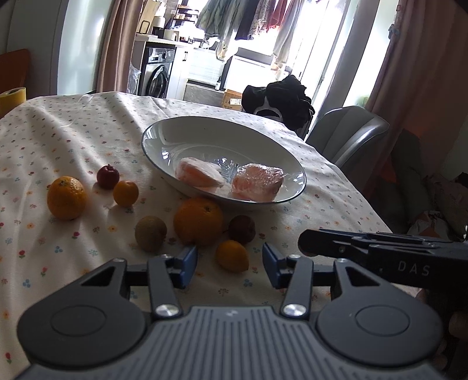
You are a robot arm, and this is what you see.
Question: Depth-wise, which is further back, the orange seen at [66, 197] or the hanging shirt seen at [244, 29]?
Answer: The hanging shirt.

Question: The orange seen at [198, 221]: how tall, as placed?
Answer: 0.034 m.

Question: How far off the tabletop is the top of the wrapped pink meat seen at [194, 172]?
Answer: 0.051 m.

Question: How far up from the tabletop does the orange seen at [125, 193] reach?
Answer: 0.021 m.

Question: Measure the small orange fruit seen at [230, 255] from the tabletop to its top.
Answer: 0.019 m.

